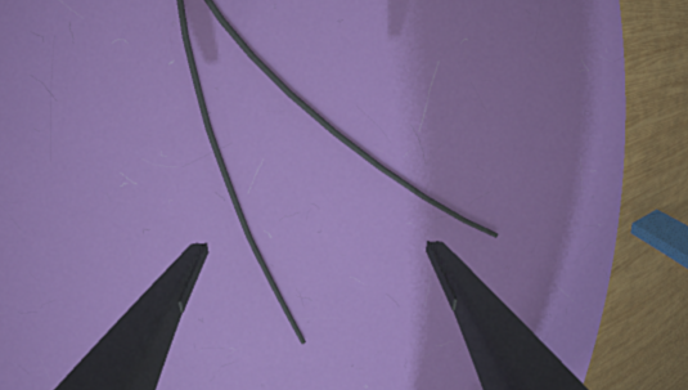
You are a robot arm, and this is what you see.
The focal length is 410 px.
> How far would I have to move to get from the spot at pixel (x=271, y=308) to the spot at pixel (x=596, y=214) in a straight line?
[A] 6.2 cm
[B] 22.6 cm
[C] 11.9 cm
[B]
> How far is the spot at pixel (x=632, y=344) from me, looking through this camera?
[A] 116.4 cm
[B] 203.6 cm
[B]
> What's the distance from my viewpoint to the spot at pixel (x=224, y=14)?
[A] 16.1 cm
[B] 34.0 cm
[A]
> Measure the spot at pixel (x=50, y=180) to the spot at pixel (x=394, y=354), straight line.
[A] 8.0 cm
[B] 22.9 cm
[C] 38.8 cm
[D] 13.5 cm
[B]
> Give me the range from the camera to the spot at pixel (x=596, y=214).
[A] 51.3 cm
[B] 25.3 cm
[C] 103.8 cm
[B]
